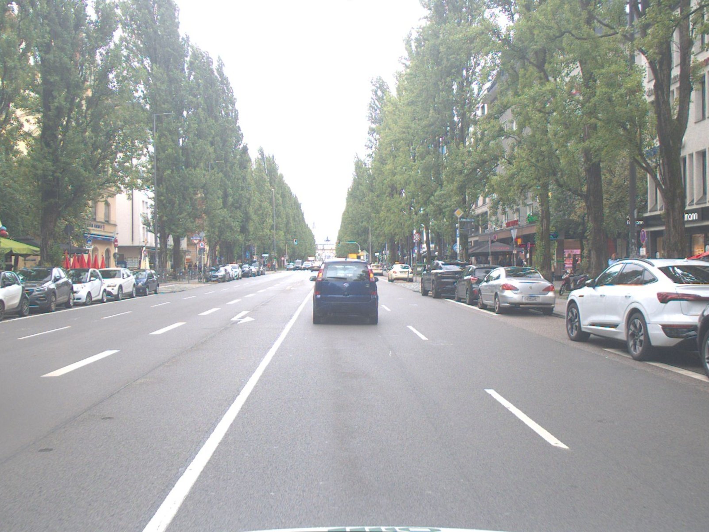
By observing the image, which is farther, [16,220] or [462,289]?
[16,220]

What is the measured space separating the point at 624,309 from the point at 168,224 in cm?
5863

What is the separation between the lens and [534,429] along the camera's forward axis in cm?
671

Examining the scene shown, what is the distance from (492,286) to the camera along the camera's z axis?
23.3 metres

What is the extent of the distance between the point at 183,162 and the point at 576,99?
50.6 meters

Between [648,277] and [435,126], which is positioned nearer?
[648,277]

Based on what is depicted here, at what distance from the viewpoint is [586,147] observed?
27091mm

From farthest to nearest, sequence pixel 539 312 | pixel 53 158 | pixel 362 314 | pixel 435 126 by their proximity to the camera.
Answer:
pixel 435 126
pixel 53 158
pixel 539 312
pixel 362 314

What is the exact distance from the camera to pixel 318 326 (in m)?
17.5

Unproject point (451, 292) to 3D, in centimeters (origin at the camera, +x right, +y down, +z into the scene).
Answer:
(437, 115, 3231)

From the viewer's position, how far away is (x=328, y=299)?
1744 centimetres

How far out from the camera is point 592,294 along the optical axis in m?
13.8

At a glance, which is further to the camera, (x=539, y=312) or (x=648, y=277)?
(x=539, y=312)

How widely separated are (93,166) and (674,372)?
3721 centimetres

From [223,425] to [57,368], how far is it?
17.1 ft

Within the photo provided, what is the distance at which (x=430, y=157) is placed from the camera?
58.5 meters

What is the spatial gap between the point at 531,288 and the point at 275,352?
37.8 ft

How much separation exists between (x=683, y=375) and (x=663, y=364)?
121 centimetres

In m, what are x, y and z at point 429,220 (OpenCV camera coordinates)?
(6.58, -3.80, 63.18)

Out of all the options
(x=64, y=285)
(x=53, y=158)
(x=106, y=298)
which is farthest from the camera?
(x=53, y=158)

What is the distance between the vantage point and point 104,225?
7345cm

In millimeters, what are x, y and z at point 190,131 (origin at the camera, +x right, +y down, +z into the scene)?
(-15755, -12273, 68330)

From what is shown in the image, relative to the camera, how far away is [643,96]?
19830 millimetres
